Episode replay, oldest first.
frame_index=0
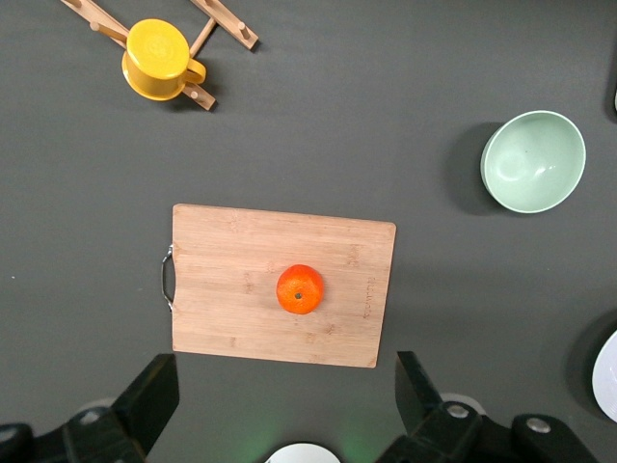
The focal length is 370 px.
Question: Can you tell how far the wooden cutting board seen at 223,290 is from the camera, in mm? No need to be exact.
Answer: approximately 580 mm

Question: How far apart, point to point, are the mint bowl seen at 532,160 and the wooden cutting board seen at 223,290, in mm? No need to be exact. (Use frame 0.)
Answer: approximately 498 mm

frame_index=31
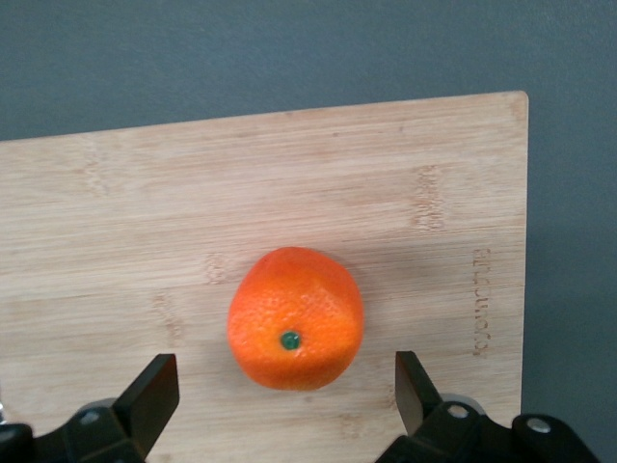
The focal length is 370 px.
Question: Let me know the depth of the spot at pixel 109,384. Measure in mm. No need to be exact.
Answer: approximately 234 mm

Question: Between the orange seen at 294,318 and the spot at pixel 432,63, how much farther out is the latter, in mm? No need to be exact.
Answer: approximately 41 mm

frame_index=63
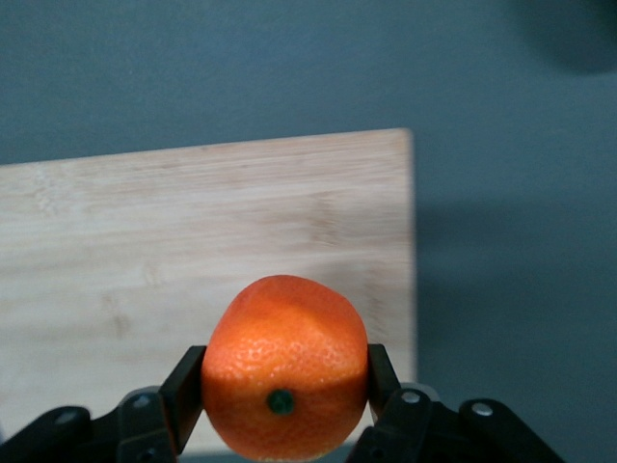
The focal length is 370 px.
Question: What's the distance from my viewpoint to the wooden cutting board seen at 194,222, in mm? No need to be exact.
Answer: approximately 248 mm

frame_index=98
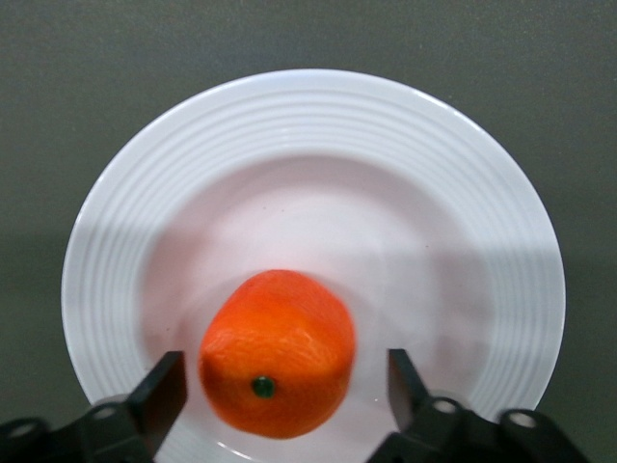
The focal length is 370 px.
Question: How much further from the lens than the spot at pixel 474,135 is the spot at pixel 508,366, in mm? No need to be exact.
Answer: approximately 31 mm

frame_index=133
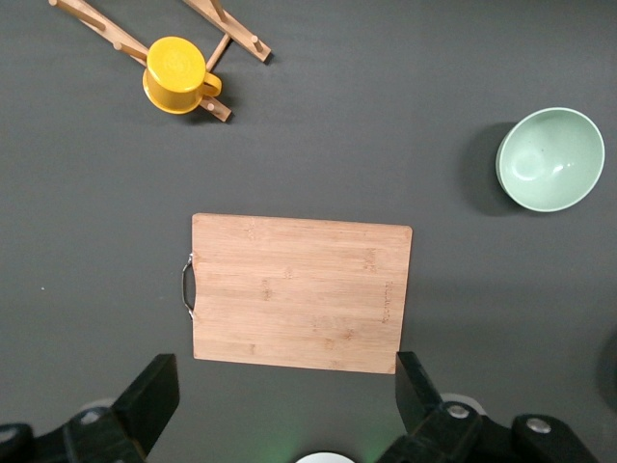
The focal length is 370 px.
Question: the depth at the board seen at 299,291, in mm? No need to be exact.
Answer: approximately 580 mm

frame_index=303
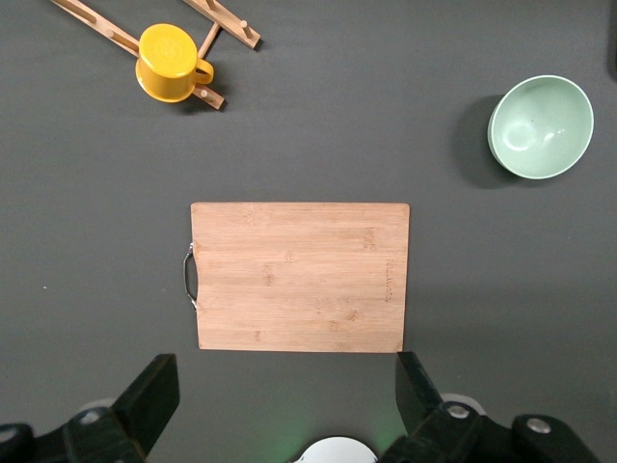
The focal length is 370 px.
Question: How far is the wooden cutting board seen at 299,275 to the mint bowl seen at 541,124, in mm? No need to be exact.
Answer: approximately 419 mm

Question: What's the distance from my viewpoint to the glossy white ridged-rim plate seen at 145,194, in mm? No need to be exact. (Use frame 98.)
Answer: approximately 154 mm

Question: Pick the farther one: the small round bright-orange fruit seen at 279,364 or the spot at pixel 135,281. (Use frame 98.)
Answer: the spot at pixel 135,281

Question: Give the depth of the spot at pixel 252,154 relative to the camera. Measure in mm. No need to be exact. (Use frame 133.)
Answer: approximately 556 mm

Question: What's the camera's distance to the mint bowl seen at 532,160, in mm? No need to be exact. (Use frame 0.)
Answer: approximately 536 mm

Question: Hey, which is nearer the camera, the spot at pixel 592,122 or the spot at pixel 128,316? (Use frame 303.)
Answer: the spot at pixel 592,122

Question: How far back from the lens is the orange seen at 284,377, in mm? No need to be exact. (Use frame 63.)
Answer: approximately 124 mm

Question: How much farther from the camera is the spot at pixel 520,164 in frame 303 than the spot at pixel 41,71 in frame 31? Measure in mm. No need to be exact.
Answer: 331 mm

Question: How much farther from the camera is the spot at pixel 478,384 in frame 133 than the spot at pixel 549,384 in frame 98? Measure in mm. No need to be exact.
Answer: 395 mm

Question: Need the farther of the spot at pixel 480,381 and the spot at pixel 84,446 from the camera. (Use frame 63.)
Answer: the spot at pixel 480,381

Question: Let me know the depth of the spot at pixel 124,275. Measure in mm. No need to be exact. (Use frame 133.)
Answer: approximately 598 mm

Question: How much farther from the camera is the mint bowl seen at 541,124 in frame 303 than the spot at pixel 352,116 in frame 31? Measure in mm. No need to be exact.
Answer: 336 mm

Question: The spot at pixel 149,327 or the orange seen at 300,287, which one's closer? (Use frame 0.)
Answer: the orange seen at 300,287

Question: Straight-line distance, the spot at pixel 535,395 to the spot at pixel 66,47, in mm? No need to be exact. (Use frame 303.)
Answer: approximately 915 mm

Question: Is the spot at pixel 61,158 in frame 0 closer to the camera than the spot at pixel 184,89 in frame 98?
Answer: no

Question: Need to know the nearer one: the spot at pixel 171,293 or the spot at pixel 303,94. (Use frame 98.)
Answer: the spot at pixel 303,94

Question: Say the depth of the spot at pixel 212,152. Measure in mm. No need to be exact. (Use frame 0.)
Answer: approximately 544 mm

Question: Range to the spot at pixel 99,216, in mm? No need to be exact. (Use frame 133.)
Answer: approximately 582 mm

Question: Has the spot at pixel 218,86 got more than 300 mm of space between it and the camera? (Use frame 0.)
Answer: yes

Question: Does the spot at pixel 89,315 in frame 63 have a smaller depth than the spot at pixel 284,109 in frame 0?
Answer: yes

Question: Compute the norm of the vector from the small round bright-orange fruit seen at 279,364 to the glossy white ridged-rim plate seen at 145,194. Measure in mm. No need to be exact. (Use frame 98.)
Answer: approximately 88 mm

